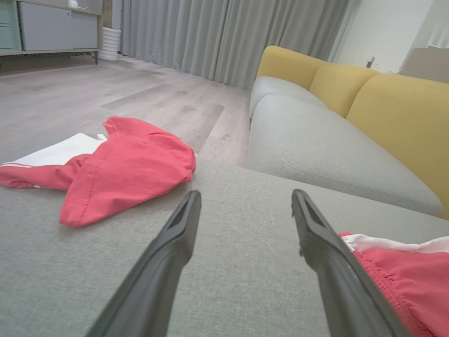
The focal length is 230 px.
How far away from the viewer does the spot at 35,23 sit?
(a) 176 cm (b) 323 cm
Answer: a
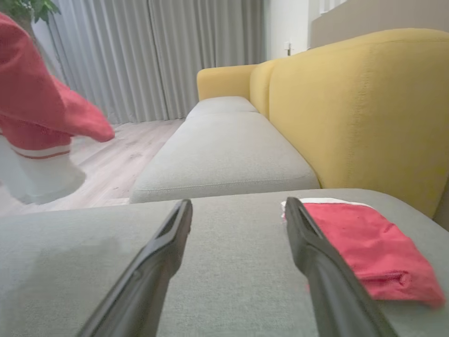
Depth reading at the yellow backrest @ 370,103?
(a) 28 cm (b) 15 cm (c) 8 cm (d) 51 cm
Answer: d
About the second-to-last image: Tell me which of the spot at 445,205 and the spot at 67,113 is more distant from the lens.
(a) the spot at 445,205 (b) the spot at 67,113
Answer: b
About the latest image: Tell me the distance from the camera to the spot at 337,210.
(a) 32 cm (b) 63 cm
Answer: a
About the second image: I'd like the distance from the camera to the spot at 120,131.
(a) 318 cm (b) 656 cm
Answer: a
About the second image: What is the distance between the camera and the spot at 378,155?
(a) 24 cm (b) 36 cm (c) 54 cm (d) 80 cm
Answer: c
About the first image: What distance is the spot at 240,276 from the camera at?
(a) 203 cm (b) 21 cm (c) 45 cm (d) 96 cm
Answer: b
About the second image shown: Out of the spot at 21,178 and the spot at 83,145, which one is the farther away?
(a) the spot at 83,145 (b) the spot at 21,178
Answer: a
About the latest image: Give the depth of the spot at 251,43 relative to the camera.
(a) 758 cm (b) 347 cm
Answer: b
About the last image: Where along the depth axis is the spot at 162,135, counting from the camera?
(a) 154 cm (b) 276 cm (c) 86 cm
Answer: b
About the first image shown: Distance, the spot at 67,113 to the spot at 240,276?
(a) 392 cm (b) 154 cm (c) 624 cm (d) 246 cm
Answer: b
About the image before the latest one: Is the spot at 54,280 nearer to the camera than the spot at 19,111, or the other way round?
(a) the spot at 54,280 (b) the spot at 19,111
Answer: a
